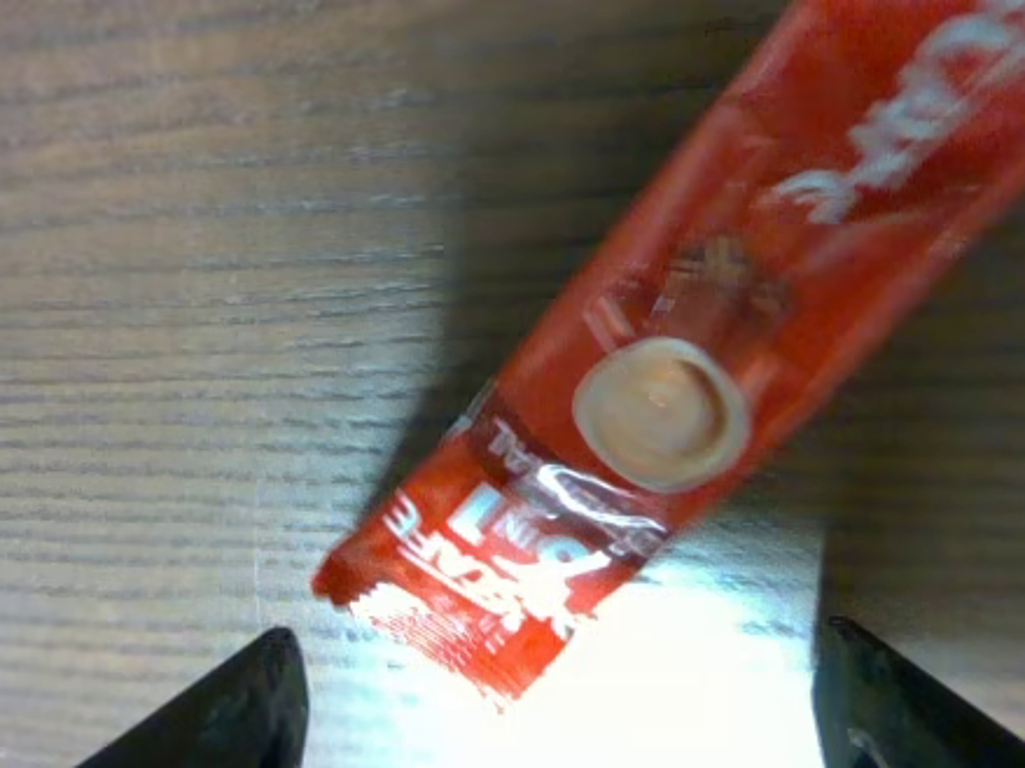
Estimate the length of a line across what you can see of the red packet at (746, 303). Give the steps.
Real size ≈ 2.9 cm
Endpoints: (639, 200), (834, 388)
Size in the image = √((834 − 639)² + (388 − 200)²) = 271 px
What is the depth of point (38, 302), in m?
0.108
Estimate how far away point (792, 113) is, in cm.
7.3
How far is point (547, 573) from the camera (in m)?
0.093
